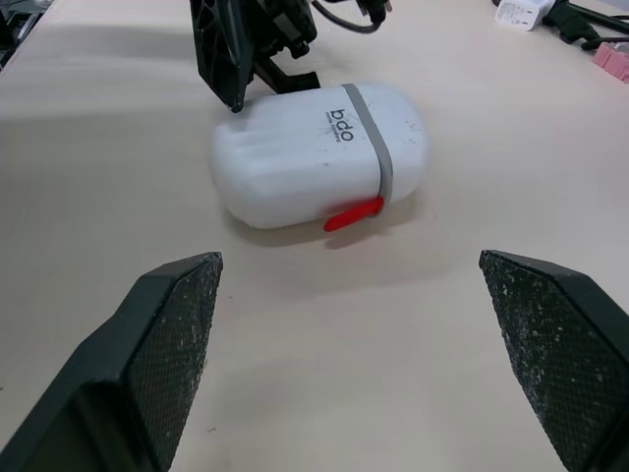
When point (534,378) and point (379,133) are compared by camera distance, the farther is point (379,133).
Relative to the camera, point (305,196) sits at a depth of 18cm.
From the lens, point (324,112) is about 20cm away.
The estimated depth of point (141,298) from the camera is 7cm.
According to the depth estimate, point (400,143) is 19cm from the camera.
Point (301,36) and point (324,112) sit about 6cm from each other.
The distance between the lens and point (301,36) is 23cm.
